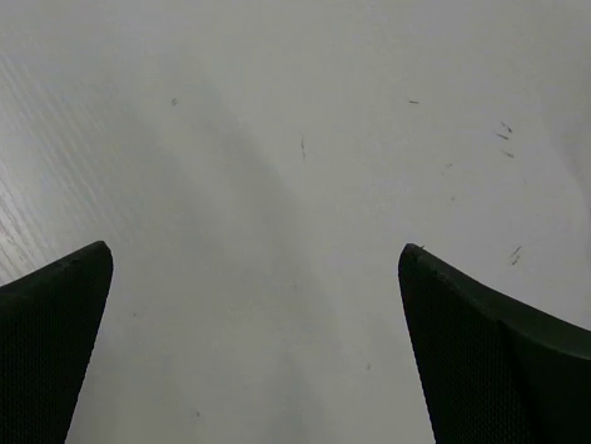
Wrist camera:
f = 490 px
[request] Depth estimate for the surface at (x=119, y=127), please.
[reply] Somewhere near 0.213 metres.
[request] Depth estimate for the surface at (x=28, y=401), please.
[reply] Somewhere near 0.100 metres.
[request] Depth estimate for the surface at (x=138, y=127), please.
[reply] Somewhere near 0.217 metres.
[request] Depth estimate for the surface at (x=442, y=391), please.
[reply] Somewhere near 0.115 metres.
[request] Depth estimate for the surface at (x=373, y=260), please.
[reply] Somewhere near 0.257 metres.
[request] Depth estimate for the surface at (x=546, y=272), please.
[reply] Somewhere near 0.318 metres.
